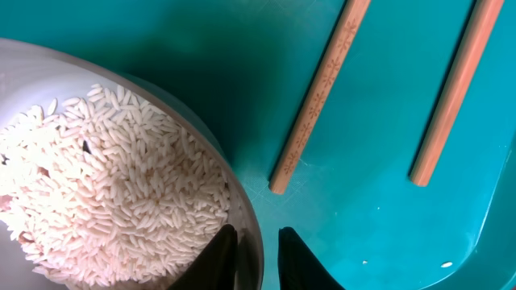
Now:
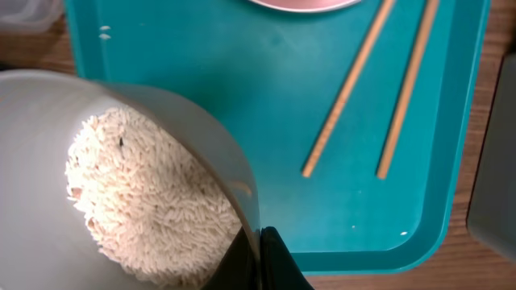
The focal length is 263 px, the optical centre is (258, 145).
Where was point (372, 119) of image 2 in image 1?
[411, 75]
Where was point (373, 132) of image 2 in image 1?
[412, 101]
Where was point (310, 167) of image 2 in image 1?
[287, 176]
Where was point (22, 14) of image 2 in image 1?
out of view
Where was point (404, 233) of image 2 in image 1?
[447, 264]
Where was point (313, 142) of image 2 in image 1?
[292, 128]
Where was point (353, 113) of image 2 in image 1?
[374, 64]
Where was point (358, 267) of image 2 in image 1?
out of view
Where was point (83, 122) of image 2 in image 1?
moved
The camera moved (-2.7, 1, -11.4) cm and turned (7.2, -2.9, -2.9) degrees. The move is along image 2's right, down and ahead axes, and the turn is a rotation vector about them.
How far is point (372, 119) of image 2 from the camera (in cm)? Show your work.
In image 1: (411, 75)
Lens distortion: small
Corrected for the turn = (411, 75) rotated by (-7.2, 2.9, 2.9) degrees = (428, 116)
Disparity in x = 428 - 372 = 56 px
Pixels from centre = 428 - 258 = 170 px
Depth = (focal length × move right - pixels from centre × move ahead) / disparity = (263 × (-2.7) - 170 × (-11.4)) / 56 = (-710.1 - (-1938)) / 56 = 1227.9 / 56 = 21.9 cm
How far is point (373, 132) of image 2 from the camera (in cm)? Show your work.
In image 1: (412, 101)
Lens distortion: small
Corrected for the turn = (412, 101) rotated by (-7.2, 2.9, 2.9) degrees = (430, 142)
Disparity in x = 430 - 373 = 57 px
Pixels from centre = 430 - 258 = 172 px
Depth = (focal length × move right - pixels from centre × move ahead) / disparity = (263 × (-2.7) - 172 × (-11.4)) / 57 = (-710.1 - (-1960.8)) / 57 = 1250.7 / 57 = 21.9 cm
